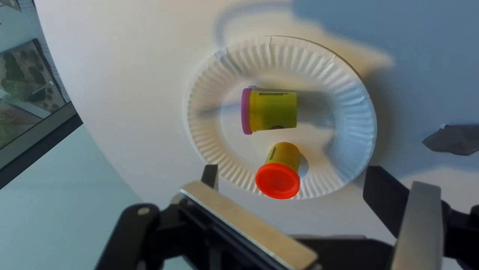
required jaw opening for the yellow container @ (x=278, y=182) - 43 millimeters.
approx. length of the yellow container @ (x=278, y=182) - 66 millimeters.
camera-to-purple lid @ (x=245, y=96) distance - 273 millimeters.
